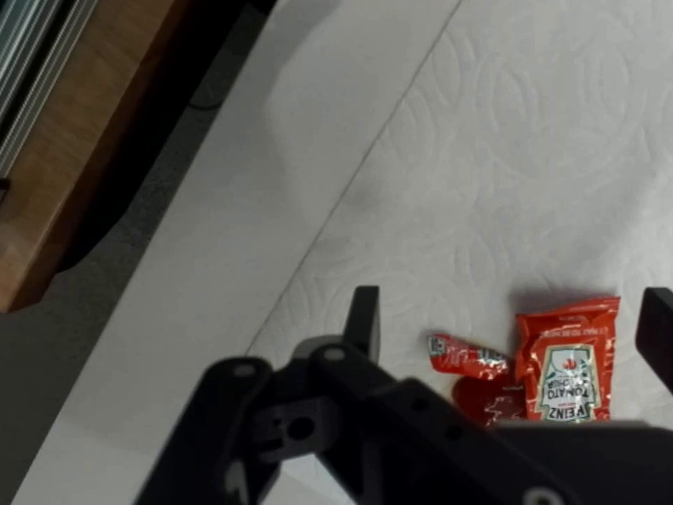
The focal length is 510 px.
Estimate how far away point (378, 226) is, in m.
0.195
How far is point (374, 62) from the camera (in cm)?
18.3
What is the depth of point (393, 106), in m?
0.185
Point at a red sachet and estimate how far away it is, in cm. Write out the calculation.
Pixel: (566, 353)
Opposite edges: (516, 359), (613, 359)
Size in the image = 613 − 516 = 97 px
Real size ≈ 3.7 cm
Distance from the camera = focal length × real size / size in the image = 510 × 3.7 / 97 = 19.5 cm
